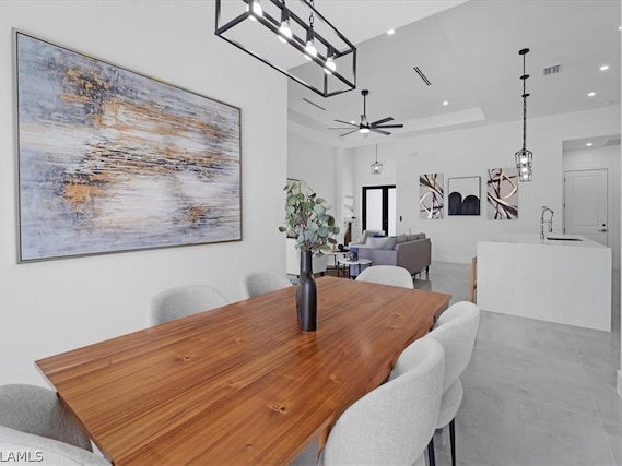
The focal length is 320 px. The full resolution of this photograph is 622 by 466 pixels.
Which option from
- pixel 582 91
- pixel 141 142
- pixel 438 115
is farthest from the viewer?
pixel 438 115

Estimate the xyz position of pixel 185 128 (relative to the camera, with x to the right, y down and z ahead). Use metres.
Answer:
(-1.00, -0.84, 2.53)

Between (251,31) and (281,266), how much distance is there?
227 cm

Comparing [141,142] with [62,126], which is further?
[141,142]

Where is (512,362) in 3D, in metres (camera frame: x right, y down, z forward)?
(1.67, 1.08, 2.60)

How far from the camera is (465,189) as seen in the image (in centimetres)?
753

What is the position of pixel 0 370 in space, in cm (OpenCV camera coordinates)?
(-167, 74, 172)

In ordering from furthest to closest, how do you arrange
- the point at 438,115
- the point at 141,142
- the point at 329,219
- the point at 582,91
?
the point at 438,115 > the point at 582,91 > the point at 141,142 > the point at 329,219

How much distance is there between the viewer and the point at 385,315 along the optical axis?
1.58 m

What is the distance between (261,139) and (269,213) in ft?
2.53

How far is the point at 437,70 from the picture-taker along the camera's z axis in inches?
193

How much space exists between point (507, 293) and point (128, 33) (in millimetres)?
4561

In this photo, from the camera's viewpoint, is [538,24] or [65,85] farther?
[538,24]

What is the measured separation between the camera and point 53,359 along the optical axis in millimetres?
1154

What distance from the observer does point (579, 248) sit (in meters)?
3.42

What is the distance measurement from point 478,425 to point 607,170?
7585mm

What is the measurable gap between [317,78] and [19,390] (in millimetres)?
5274

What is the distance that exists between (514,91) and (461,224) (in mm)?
3222

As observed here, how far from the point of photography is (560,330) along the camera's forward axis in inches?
131

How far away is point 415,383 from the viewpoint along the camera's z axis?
81 cm

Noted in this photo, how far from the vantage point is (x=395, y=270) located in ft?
7.91

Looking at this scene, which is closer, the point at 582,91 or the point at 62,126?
the point at 62,126

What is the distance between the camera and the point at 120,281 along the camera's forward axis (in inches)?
86.3
